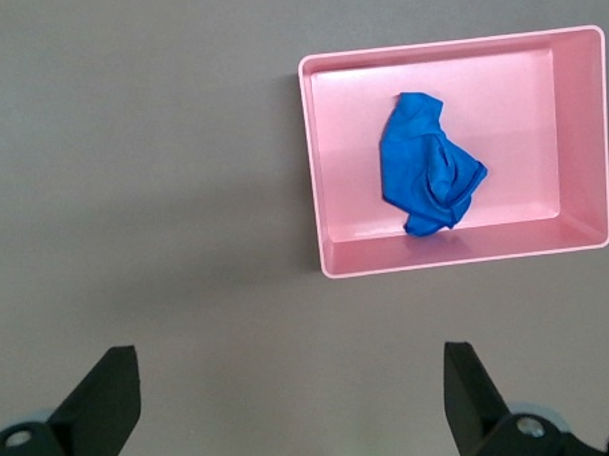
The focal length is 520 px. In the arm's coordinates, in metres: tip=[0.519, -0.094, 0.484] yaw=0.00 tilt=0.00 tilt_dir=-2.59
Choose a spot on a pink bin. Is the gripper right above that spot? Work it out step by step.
Pink bin: at (457, 260)
Where the gripper would land: (313, 176)
Error right in the picture ~ 0.157 m
Error up in the picture ~ -0.095 m
Picture right, in the arm's axes = (cos(yaw), sin(yaw)) = (cos(0.00), sin(0.00)) = (1.000, 0.000)
Picture up, in the arm's axes = (-sin(yaw), cos(yaw)) = (0.000, 1.000)
Move = error right * picture right + error up * picture up = 0.157 * (1.000, 0.000) + (-0.095) * (0.000, 1.000) = (0.157, -0.095) m
New position = tip + move = (0.519, -0.094) + (0.157, -0.095) = (0.676, -0.189) m
Length of the move = sqrt(0.157**2 + (-0.095)**2) = 0.184 m
Lined up (within 0.02 m)? 0.184 >= 0.02, so no
